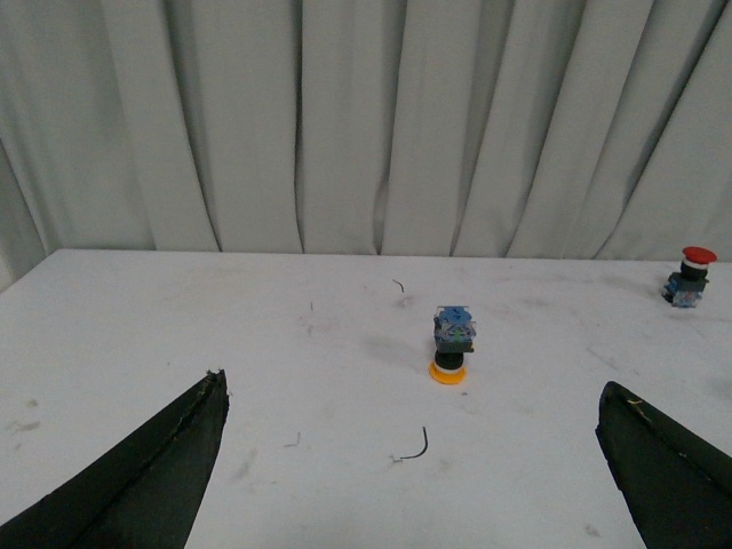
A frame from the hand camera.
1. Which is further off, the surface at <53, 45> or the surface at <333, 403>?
The farther one is the surface at <53, 45>.
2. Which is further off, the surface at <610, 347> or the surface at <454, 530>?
The farther one is the surface at <610, 347>.
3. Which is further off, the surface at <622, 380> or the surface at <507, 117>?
The farther one is the surface at <507, 117>.
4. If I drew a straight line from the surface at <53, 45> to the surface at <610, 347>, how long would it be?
I'd say 28.9 in.
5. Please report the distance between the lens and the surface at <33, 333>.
The camera is 20.3 in from the surface at <33, 333>.
